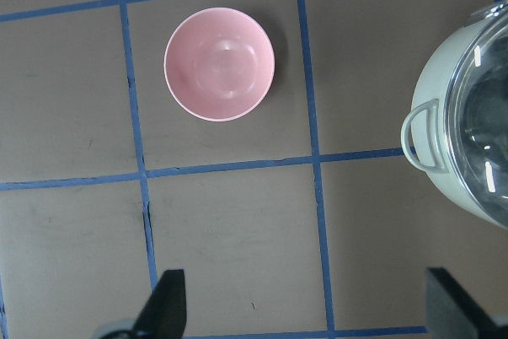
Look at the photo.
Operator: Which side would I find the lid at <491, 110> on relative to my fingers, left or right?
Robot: Should be right.
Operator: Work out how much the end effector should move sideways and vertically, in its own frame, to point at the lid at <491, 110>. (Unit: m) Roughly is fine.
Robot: Go 0.23 meters to the right and 0.06 meters up.
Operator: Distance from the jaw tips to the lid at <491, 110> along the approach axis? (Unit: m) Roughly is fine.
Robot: 0.28 meters ahead.
